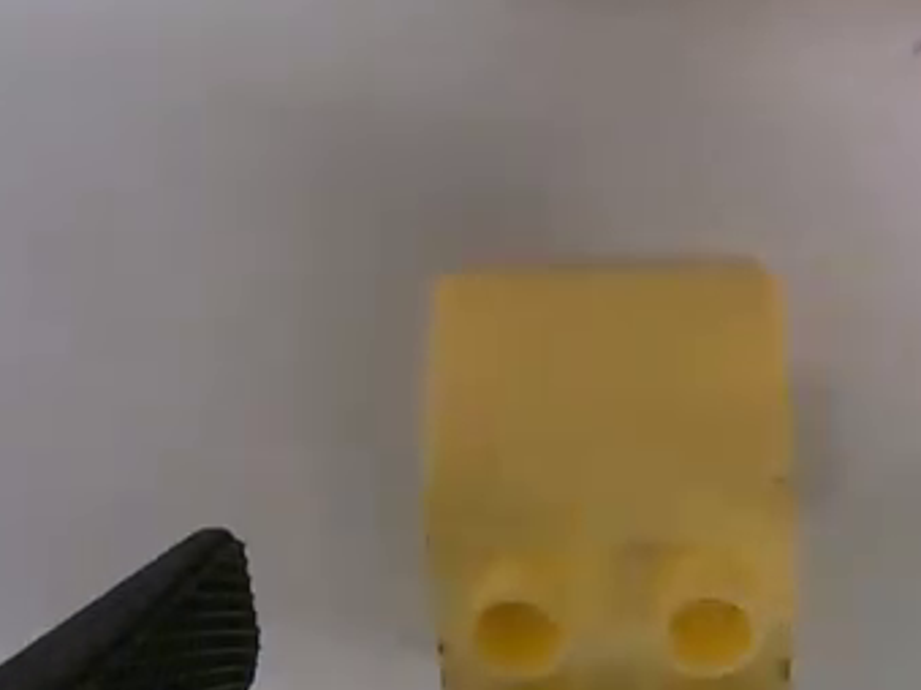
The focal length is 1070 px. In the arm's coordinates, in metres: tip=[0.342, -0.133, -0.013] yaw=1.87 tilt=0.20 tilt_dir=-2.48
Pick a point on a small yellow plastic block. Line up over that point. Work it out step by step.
Small yellow plastic block: pixel (607, 430)
Where the gripper would land: (621, 582)
Gap right in the image: about 0.000 m
Gap up in the image: about 0.019 m
Image right, in the arm's axes = (cos(yaw), sin(yaw)) = (cos(1.87), sin(1.87)) = (-0.295, 0.956)
Image up, in the arm's axes = (-sin(yaw), cos(yaw)) = (-0.956, -0.295)
Move = gap right * image right + gap up * image up = 0.000 * (-0.295, 0.956) + 0.019 * (-0.956, -0.295) = (-0.018, -0.006) m
Target = tip + move = (0.342, -0.133) + (-0.018, -0.006) = (0.324, -0.139) m
Distance to move = sqrt((-0.018)^2 + (-0.006)^2) = 0.019 m
Already lined up (within 0.02 m)? 0.019 < 0.02, so yes
